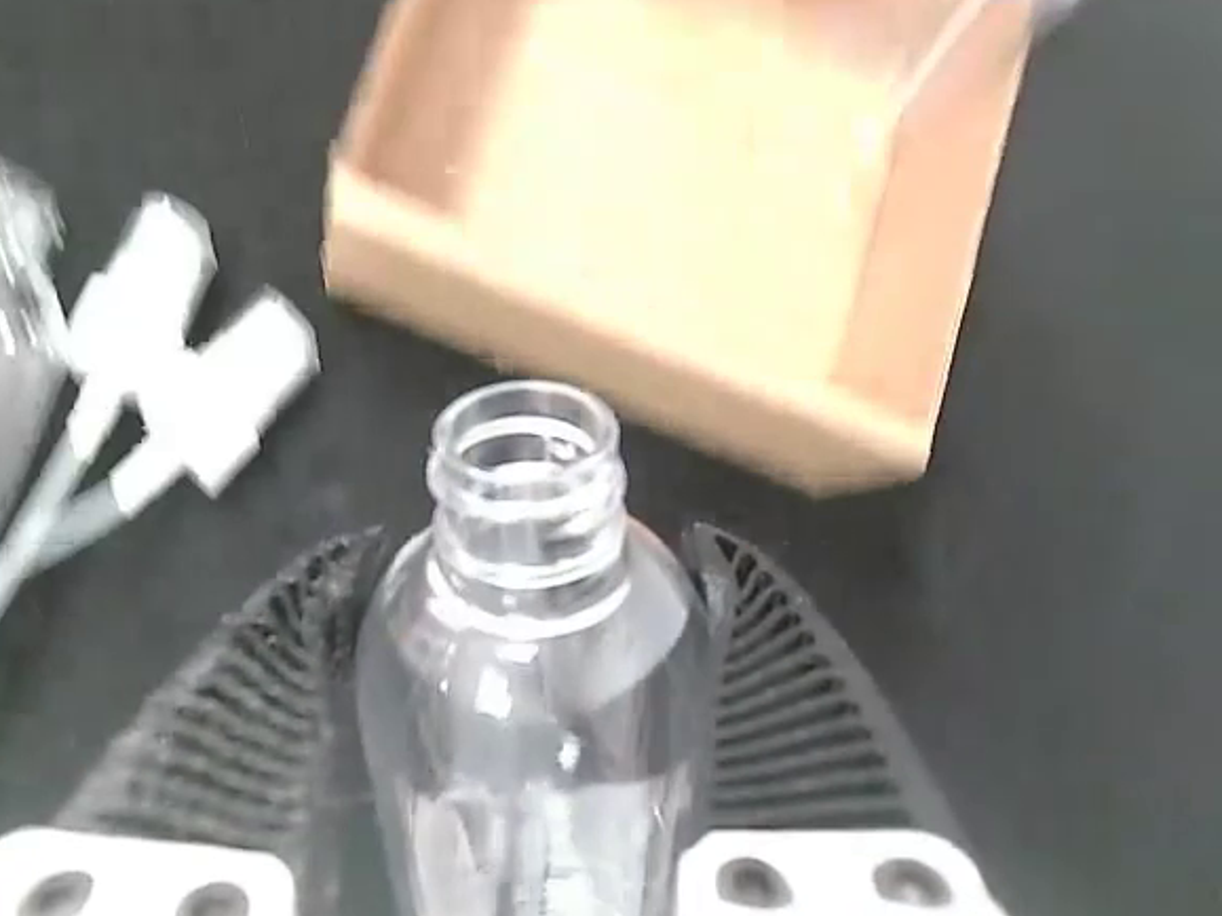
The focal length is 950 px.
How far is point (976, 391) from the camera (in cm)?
30.1
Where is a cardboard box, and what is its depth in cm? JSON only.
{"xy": [589, 349], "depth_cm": 23.4}
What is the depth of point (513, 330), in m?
0.238
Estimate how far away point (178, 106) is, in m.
0.255
